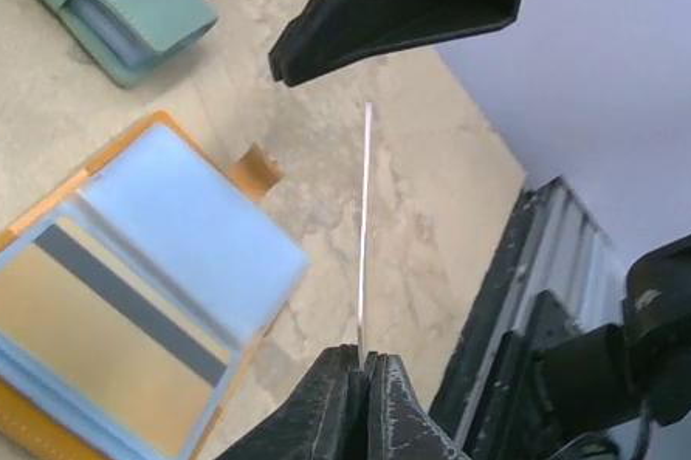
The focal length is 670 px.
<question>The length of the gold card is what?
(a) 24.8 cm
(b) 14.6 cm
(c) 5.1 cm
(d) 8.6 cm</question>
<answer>d</answer>
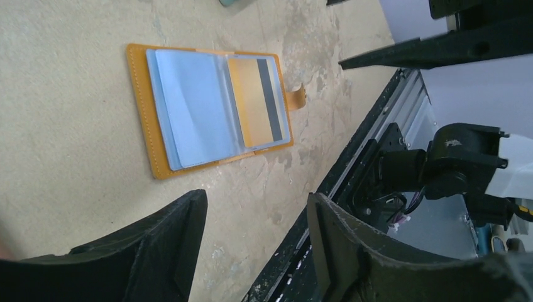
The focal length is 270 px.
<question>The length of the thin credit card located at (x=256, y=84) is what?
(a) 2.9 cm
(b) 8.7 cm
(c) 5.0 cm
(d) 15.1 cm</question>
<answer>b</answer>
